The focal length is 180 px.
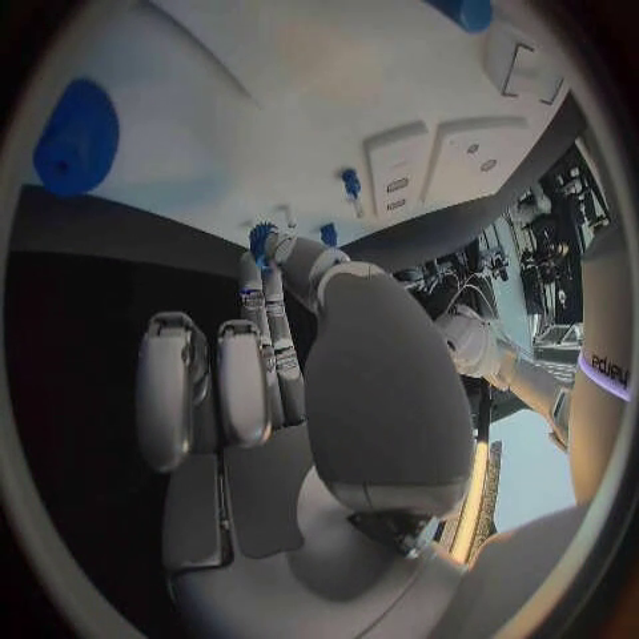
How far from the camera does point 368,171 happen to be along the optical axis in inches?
5.58

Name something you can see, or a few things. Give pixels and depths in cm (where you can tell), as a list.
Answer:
- large blue cylinder (76, 137)
- task board (293, 121): 8.6 cm

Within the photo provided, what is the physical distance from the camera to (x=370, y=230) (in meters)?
0.27

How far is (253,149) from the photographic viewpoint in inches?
3.83

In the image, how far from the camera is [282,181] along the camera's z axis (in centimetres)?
13.5

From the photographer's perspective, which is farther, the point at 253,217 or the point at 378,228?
the point at 378,228

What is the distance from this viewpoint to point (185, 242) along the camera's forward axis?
16.3cm

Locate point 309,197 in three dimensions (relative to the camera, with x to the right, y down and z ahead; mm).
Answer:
(-5, -98, 164)

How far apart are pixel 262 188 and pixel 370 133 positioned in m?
0.09

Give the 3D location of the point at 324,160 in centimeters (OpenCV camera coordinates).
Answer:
(0.8, -10.4, 12.3)

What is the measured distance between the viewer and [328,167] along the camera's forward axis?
0.430 feet

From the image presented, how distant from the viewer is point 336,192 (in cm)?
16.5

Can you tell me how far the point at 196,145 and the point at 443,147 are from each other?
0.636 feet

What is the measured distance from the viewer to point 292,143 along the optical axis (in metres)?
0.10

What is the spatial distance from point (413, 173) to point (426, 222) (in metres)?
0.16

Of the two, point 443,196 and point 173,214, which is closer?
point 173,214

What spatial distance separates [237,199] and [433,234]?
38.2 centimetres

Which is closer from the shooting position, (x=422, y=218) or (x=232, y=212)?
(x=232, y=212)
